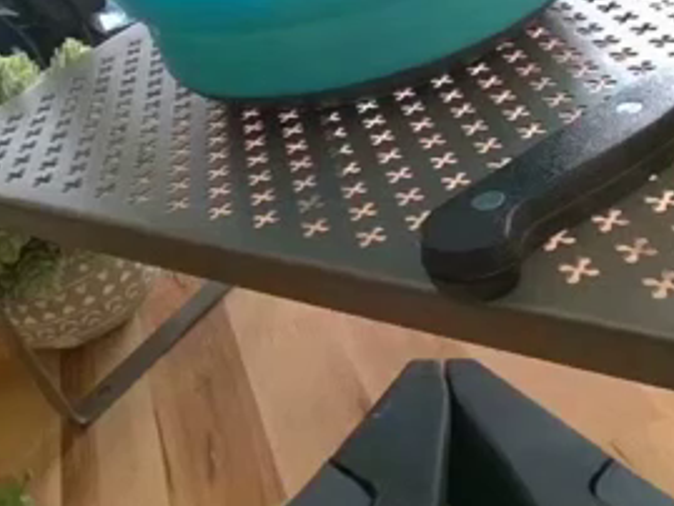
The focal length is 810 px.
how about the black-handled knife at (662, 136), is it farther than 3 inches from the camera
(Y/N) Y
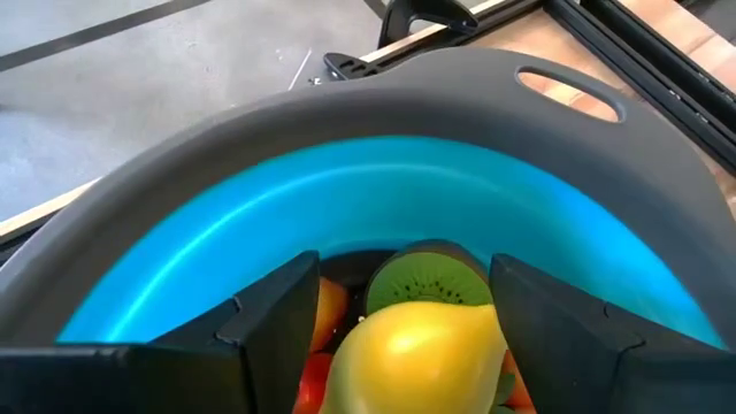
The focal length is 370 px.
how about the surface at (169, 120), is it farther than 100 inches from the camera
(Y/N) N
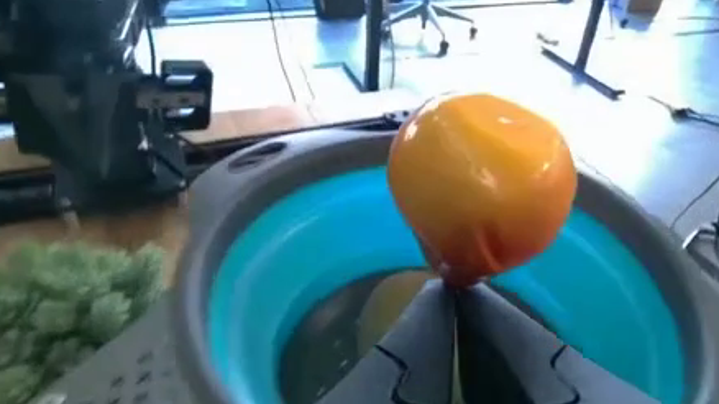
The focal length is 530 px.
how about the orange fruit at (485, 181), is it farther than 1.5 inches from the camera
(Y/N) Y
